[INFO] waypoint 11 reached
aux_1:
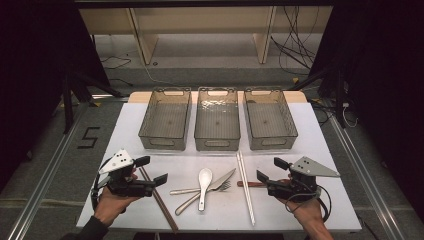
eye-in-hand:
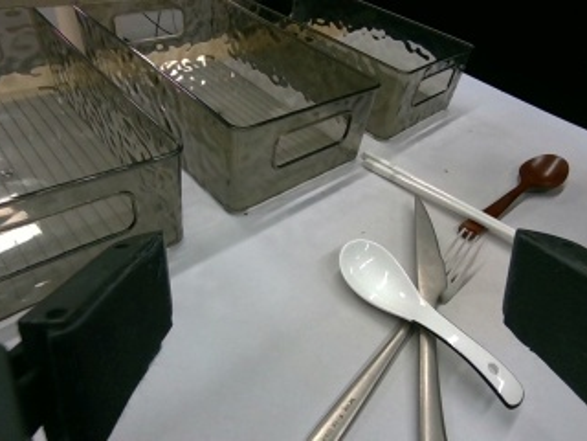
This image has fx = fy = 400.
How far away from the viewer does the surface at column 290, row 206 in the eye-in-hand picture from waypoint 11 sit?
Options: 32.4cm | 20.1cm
32.4cm
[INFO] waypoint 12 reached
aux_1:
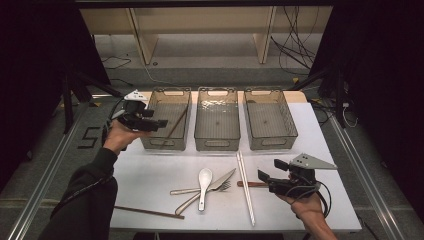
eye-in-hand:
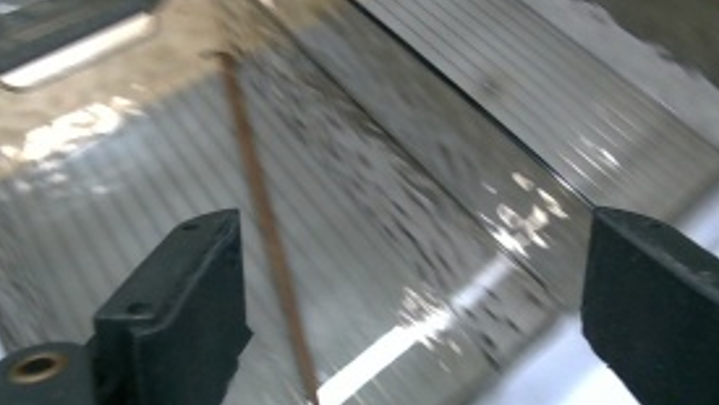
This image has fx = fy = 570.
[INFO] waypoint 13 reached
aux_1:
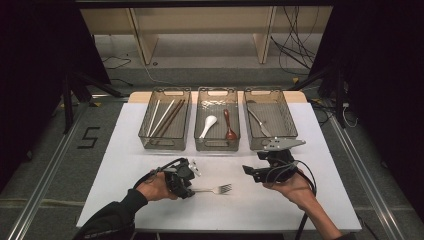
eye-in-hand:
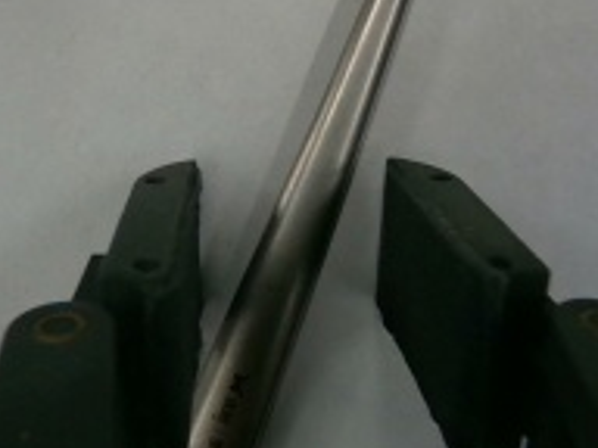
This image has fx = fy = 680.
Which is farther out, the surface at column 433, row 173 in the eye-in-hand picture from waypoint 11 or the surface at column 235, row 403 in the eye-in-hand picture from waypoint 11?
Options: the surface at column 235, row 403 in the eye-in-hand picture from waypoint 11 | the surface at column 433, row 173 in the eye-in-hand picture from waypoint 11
the surface at column 433, row 173 in the eye-in-hand picture from waypoint 11
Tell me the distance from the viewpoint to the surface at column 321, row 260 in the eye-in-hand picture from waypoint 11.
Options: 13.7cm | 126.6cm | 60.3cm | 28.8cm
28.8cm
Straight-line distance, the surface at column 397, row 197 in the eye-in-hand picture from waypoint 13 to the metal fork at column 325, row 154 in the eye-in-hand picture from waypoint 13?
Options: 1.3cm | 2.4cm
2.4cm
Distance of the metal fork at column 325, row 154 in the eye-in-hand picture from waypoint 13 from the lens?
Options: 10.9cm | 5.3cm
10.9cm
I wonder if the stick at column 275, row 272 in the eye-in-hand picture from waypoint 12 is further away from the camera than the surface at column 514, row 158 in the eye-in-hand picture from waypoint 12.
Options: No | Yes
Yes
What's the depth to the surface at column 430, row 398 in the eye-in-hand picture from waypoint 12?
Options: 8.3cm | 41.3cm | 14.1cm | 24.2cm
24.2cm
